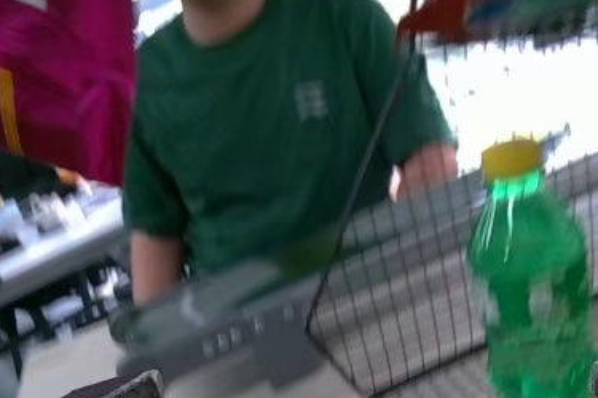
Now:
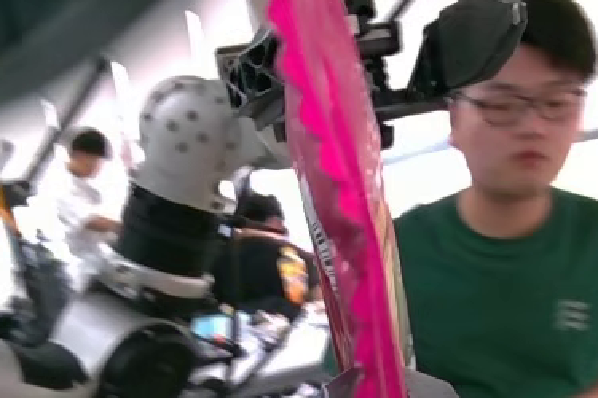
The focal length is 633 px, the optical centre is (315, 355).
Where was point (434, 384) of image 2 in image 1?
moved
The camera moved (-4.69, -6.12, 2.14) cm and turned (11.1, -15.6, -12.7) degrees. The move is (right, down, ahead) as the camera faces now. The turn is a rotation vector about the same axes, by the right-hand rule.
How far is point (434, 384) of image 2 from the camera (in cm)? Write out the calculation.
Same point in image 1: it moved, so can't triangulate
Depth ≈ 8.5 cm
